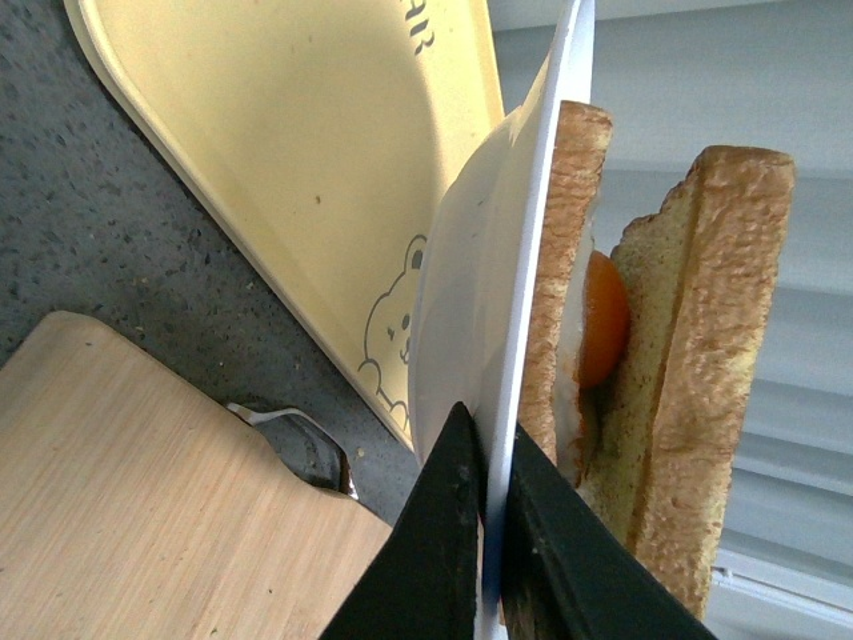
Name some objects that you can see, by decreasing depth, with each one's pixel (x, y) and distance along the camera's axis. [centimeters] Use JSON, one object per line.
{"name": "metal utensil", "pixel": [345, 484], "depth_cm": 25.5}
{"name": "yellow tray", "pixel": [325, 139], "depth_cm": 20.6}
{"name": "wooden cutting board", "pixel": [133, 503], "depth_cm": 14.0}
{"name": "toasted bread slice", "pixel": [699, 274], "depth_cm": 11.2}
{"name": "toasted bread slice", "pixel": [584, 132], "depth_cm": 10.8}

